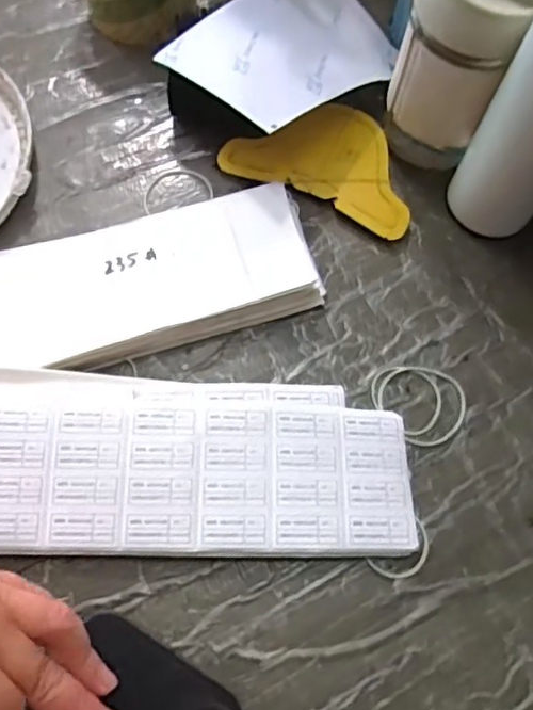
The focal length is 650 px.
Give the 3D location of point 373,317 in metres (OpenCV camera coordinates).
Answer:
(0.074, -0.026, 0.446)

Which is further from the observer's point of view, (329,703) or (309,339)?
(309,339)

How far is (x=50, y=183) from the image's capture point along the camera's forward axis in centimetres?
47.2

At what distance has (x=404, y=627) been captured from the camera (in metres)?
0.379

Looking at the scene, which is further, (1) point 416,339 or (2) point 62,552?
(1) point 416,339

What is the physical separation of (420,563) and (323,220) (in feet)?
0.786

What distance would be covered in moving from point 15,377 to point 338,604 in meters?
0.233

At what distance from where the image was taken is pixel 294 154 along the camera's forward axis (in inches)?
18.79

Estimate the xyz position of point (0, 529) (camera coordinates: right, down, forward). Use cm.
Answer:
(-15.0, 9.8, 37.3)

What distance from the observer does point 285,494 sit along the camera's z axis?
1.262 ft

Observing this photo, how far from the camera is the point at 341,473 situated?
39.4 centimetres

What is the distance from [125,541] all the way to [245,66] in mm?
321

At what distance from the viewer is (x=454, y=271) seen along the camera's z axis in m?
0.460

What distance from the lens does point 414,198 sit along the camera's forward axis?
478 mm

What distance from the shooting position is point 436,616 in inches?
15.03

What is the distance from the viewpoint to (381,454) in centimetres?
40.2

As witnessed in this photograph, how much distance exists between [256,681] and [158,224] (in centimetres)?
28.4

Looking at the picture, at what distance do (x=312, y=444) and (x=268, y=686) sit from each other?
13.3 centimetres

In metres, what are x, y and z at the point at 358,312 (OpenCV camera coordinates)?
(0.064, -0.029, 0.446)

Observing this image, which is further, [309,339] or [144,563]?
[309,339]

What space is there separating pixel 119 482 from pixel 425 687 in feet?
0.669
